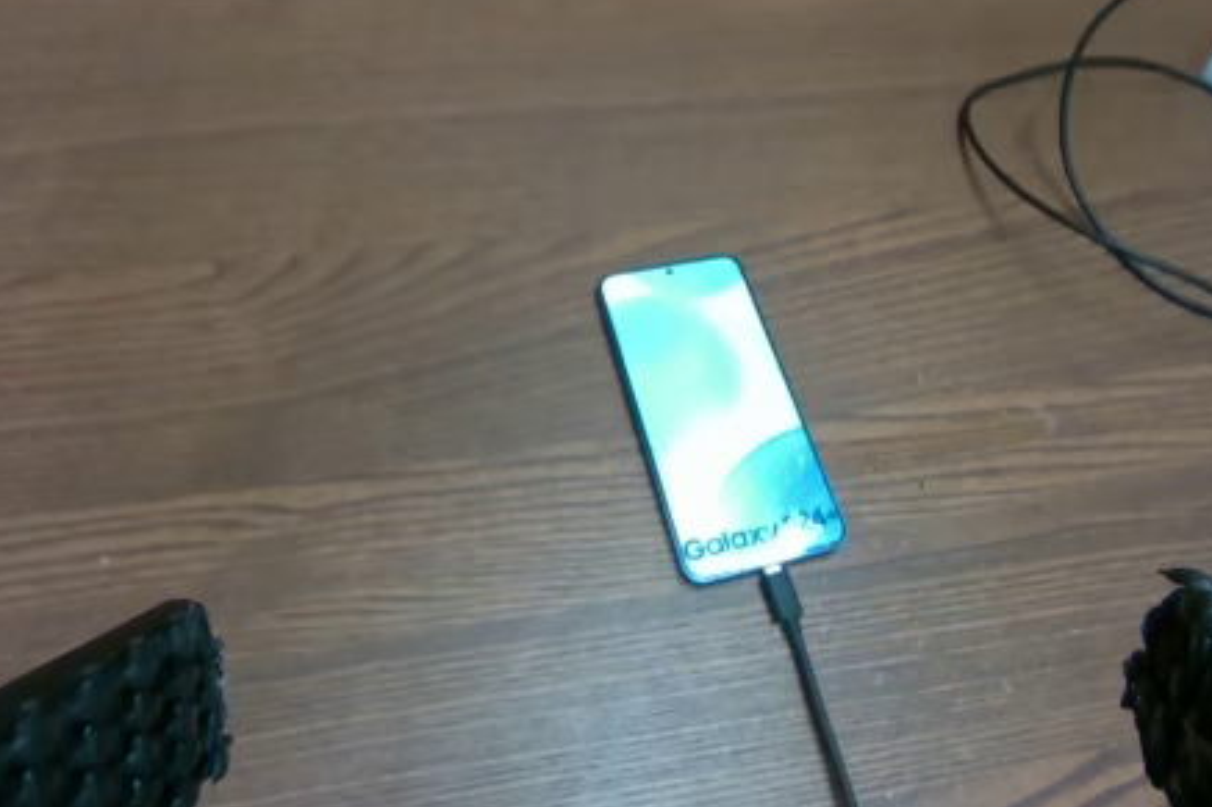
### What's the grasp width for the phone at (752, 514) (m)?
0.074 meters

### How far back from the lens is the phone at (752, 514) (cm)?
39.1 centimeters

